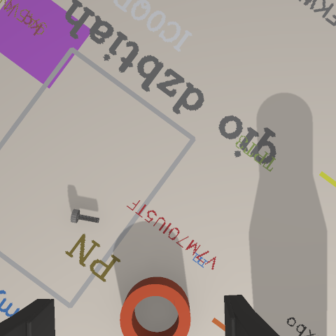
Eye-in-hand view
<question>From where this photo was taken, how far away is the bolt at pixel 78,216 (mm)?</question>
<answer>It's about 283 millimetres away.</answer>
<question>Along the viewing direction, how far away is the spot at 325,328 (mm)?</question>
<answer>The spot at 325,328 sits about 283 millimetres away.</answer>
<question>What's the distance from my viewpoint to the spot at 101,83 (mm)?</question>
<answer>That's 290 millimetres.</answer>
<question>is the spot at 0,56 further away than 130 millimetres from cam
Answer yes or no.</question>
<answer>yes</answer>
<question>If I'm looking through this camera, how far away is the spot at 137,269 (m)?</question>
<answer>Depth: 0.287 metres.</answer>
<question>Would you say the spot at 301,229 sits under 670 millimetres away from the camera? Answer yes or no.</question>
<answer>yes</answer>
